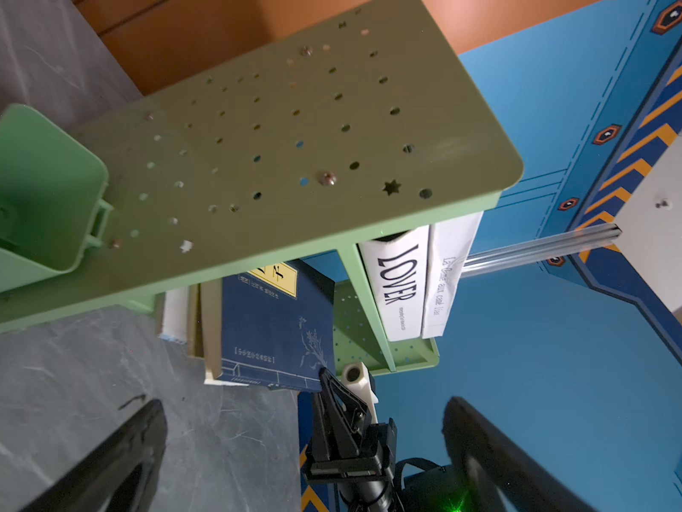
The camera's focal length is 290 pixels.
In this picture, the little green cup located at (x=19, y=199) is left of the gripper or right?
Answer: From what I can see, left.
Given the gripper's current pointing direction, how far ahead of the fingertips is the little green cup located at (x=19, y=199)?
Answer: Looks like 16.6 centimetres.
